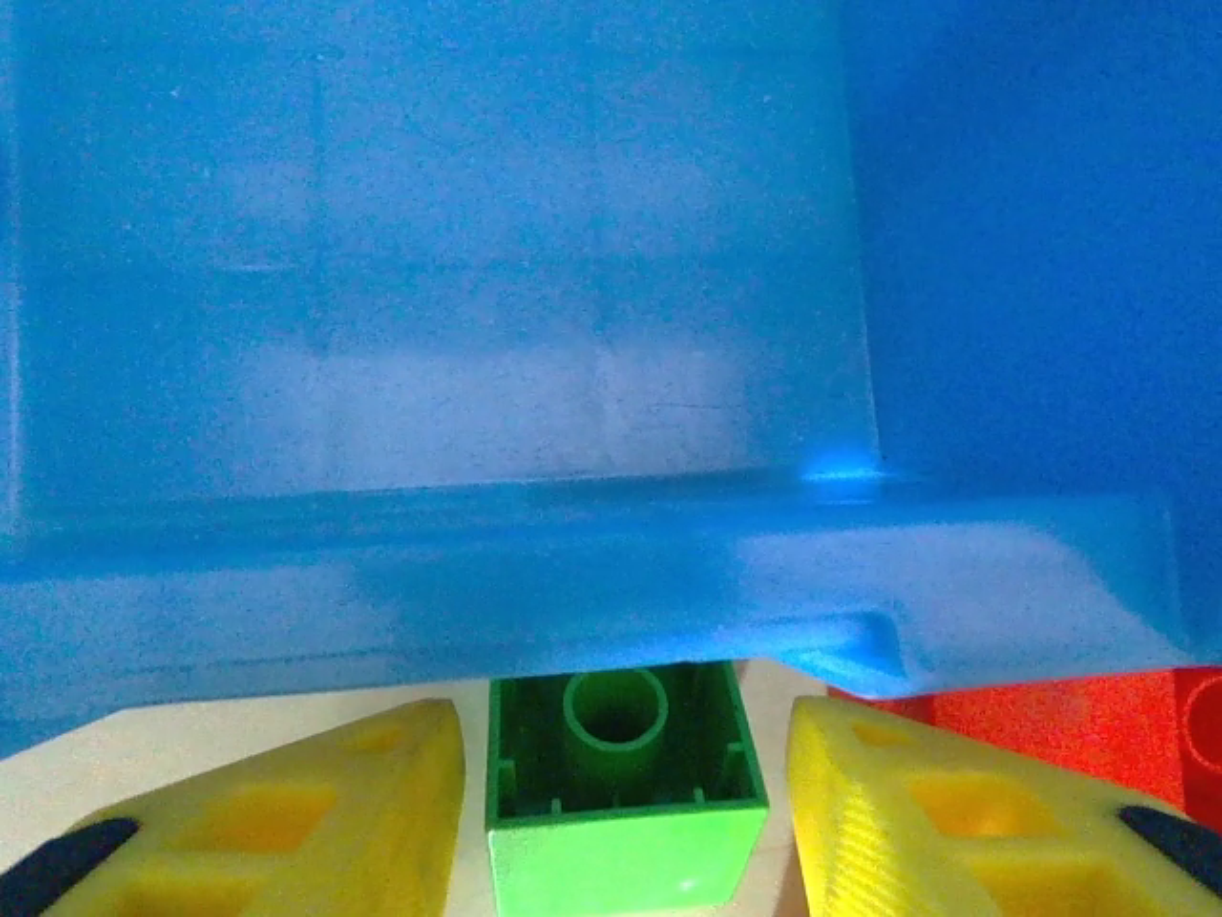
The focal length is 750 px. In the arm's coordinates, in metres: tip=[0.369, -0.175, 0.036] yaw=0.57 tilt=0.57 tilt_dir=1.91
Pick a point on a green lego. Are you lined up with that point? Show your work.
Green lego: pixel (625, 784)
Going straight down, the gripper lands at: (624, 737)
Error right in the picture ≈ 0.000 m
Error up in the picture ≈ -0.006 m
Picture right, in the arm's axes = (cos(yaw), sin(yaw)) = (cos(0.57), sin(0.57)) = (0.842, 0.540)
Picture up, in the arm's axes = (-sin(yaw), cos(yaw)) = (-0.540, 0.842)
Move = error right · picture right + error up · picture up = 0.000 · (0.842, 0.540) + (-0.006) · (-0.540, 0.842) = (0.003, -0.005) m
Target = tip + move = (0.369, -0.175) + (0.003, -0.005) = (0.372, -0.180) m
Distance to move = √(0.003² + (-0.005)²) = 0.006 m
Lined up (within 0.02 m)? 0.006 < 0.02, so yes
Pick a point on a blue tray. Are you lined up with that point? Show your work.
Blue tray: pixel (455, 339)
Going straight down, the gripper lands at: (624, 737)
Error right in the picture ≈ -0.022 m
Error up in the picture ≈ 0.055 m
Picture right, in the arm's axes = (cos(yaw), sin(yaw)) = (cos(0.57), sin(0.57)) = (0.842, 0.540)
Picture up, in the arm's axes = (-sin(yaw), cos(yaw)) = (-0.540, 0.842)
Move = error right · picture right + error up · picture up = -0.022 · (0.842, 0.540) + 0.055 · (-0.540, 0.842) = (-0.048, 0.034) m
Target = tip + move = (0.369, -0.175) + (-0.048, 0.034) = (0.321, -0.141) m
Distance to move = √((-0.048)² + 0.034²) = 0.059 m
Lined up (within 0.02 m)? 0.059 ≥ 0.02, so no
